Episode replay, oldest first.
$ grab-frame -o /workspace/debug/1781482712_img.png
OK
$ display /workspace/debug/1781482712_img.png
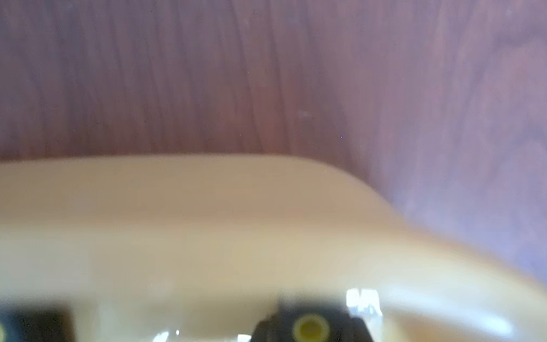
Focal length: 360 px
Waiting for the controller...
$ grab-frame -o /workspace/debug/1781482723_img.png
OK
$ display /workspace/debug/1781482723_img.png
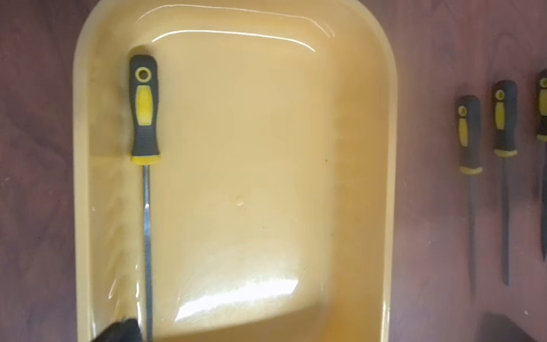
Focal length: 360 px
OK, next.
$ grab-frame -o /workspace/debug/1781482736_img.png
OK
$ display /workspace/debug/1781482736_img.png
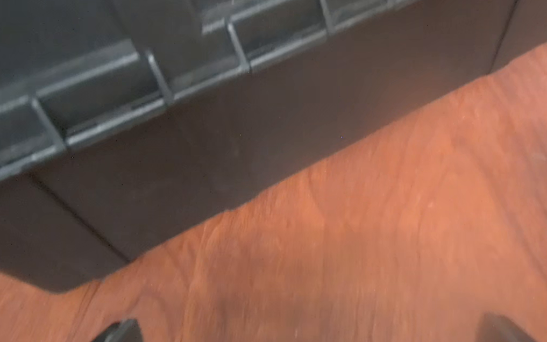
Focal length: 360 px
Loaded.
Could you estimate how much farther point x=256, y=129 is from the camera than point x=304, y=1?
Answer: 4.2 centimeters
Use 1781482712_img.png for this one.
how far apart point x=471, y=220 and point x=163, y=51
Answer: 9.3 centimeters
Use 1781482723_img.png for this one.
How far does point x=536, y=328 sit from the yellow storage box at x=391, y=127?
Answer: 29.5 centimeters
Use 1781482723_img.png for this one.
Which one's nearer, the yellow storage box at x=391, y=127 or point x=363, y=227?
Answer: The yellow storage box at x=391, y=127
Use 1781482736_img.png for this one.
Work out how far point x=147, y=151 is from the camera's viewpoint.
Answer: 14.1 centimeters
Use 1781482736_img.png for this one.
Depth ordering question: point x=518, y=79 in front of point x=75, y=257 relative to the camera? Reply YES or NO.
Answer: NO
